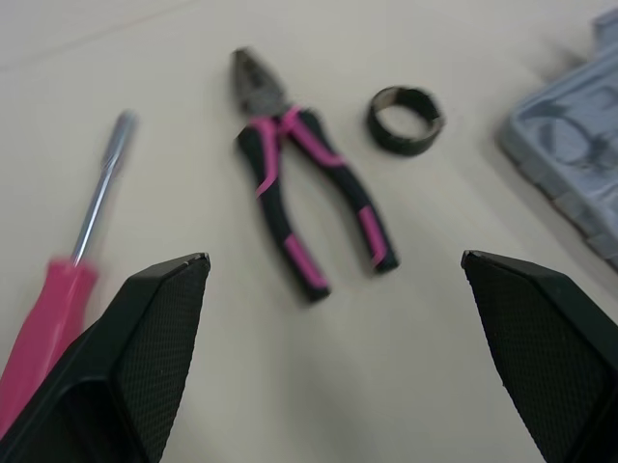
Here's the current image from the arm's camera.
Looking through the camera, the surface at (600, 319) is about six centimetres away.
The depth of the surface at (568, 422) is six centimetres.
From the viewpoint of this photo, the surface at (442, 177) is twenty-one centimetres away.
The camera is separated from the surface at (549, 434) by seven centimetres.
Relative to the camera, the surface at (116, 154) sits at a depth of twenty centimetres.
